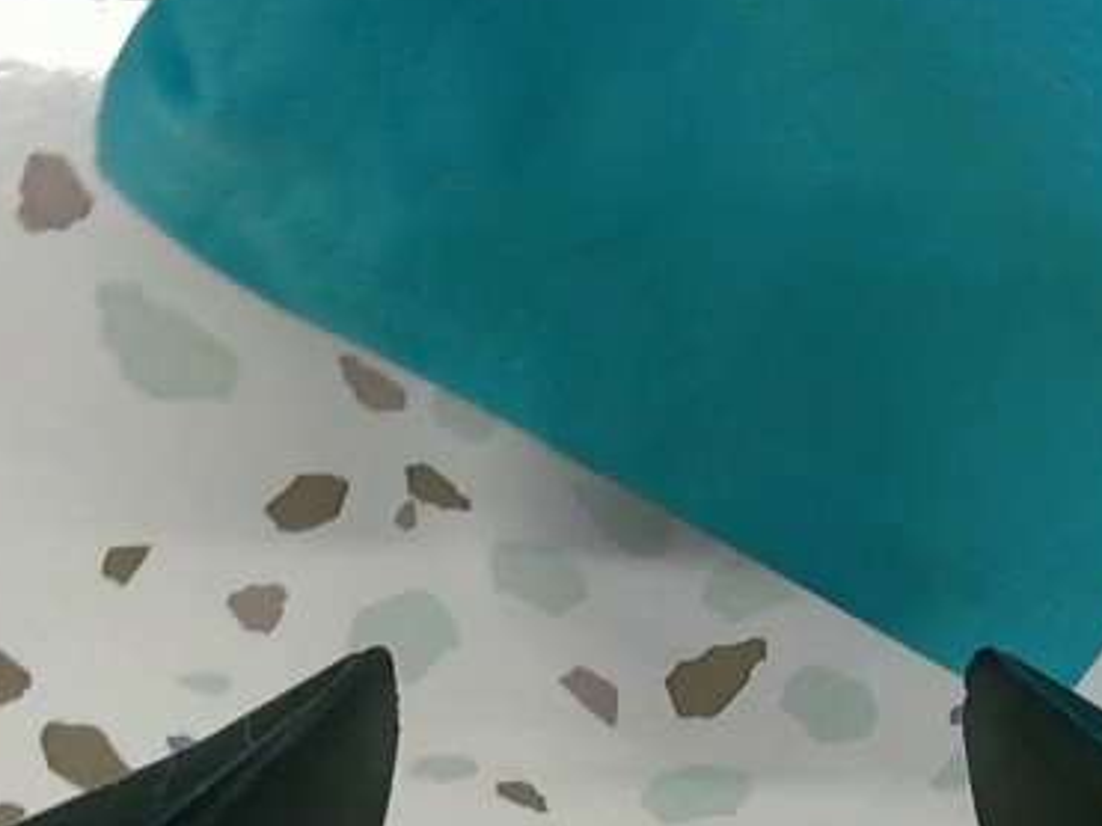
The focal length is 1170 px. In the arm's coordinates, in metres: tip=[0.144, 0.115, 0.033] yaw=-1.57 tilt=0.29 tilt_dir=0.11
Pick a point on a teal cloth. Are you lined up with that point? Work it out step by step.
Teal cloth: at (966, 197)
Spot straight below the gripper: (686, 554)
Error right in the picture: about 0.033 m
Error up in the picture: about 0.055 m
Picture right, in the arm's axes = (cos(yaw), sin(yaw)) = (cos(-1.57), sin(-1.57)) = (0.001, -1.000)
Picture up, in the arm's axes = (-sin(yaw), cos(yaw)) = (1.000, 0.001)
Move = error right * picture right + error up * picture up = 0.033 * (0.001, -1.000) + 0.055 * (1.000, 0.001) = (0.055, -0.033) m
New position = tip + move = (0.144, 0.115) + (0.055, -0.033) = (0.199, 0.082) m
Distance to move = sqrt(0.055^2 + (-0.033)^2) = 0.064 m
Lined up (within 0.02 m)? 0.064 >= 0.02, so no
